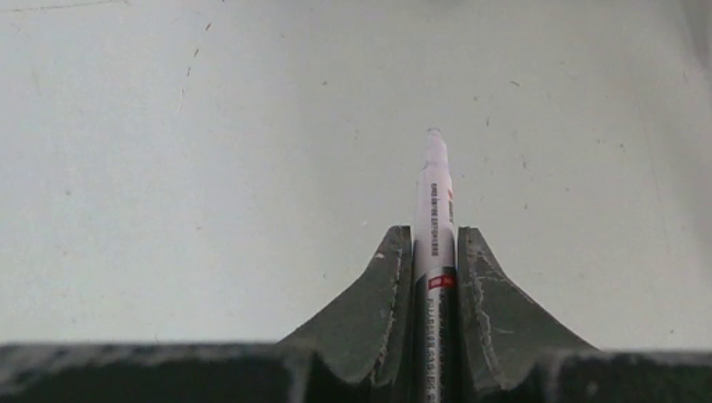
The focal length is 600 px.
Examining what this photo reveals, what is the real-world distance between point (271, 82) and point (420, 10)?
0.11 metres

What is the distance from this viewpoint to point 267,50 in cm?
33.4

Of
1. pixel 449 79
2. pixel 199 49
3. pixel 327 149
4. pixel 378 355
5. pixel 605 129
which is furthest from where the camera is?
pixel 605 129

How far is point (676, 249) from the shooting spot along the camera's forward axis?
0.45 m

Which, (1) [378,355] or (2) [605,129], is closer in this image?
(1) [378,355]

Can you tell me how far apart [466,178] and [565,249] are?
0.09m

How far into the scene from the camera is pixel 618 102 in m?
0.44

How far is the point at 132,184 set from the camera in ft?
1.00

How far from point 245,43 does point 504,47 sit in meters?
0.17

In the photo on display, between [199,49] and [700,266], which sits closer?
[199,49]

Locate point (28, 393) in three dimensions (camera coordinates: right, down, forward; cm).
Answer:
(-1.8, 1.1, 3.8)

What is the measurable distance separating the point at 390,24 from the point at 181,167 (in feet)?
0.49

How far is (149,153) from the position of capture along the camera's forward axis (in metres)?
0.31

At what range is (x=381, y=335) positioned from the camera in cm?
8.3

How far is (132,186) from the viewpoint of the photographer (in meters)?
0.30

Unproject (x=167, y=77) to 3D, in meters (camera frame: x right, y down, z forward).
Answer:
(-0.093, -0.063, 0.313)

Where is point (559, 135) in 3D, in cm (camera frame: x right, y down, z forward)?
(14.6, -4.7, 41.2)

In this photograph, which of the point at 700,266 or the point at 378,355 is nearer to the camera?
the point at 378,355

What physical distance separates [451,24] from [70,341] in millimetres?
274

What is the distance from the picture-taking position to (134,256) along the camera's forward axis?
30.3cm

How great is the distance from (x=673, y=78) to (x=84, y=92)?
16.97 inches

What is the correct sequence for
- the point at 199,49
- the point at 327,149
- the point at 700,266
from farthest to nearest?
the point at 700,266, the point at 327,149, the point at 199,49

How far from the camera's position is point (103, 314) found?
297 mm
